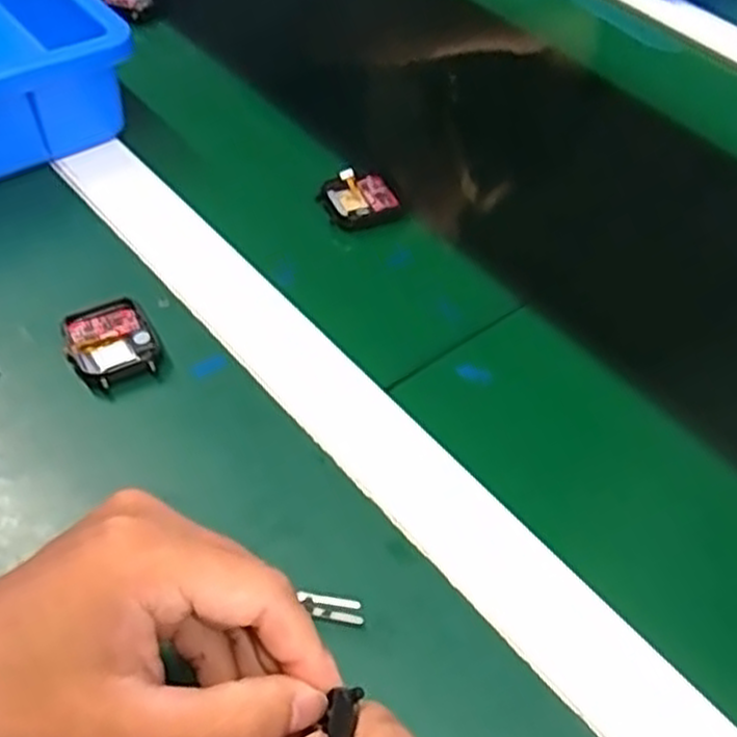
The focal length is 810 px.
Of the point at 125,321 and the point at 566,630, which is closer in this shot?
the point at 566,630

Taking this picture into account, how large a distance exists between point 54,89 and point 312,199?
14.0 cm

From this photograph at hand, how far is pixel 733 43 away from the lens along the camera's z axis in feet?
1.972

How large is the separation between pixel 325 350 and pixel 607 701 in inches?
7.55

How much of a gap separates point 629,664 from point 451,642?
66 mm

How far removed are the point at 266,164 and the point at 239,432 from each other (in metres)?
0.191

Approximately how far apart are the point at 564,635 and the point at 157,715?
157 millimetres

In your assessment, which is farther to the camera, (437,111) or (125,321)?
(437,111)

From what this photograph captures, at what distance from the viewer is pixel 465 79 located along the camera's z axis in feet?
4.213

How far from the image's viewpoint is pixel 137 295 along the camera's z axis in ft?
1.309

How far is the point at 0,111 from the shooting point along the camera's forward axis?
427mm

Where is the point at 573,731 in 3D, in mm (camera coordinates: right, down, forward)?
(73, 130, 279)

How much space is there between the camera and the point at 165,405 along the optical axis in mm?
368

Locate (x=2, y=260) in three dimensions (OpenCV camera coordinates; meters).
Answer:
(-0.184, -0.053, 0.424)

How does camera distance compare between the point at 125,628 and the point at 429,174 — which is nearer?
the point at 125,628

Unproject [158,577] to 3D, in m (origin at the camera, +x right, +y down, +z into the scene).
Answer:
(-0.056, 0.056, 0.215)

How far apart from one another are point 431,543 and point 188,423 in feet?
0.398

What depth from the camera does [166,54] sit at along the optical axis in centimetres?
56.0

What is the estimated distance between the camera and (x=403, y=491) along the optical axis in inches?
13.31

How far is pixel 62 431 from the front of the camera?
0.358m

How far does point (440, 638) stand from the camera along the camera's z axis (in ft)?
0.985

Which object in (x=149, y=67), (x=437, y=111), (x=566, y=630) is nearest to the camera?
(x=566, y=630)

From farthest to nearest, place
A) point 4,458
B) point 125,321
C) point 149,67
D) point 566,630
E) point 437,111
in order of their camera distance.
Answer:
point 437,111 → point 149,67 → point 125,321 → point 4,458 → point 566,630
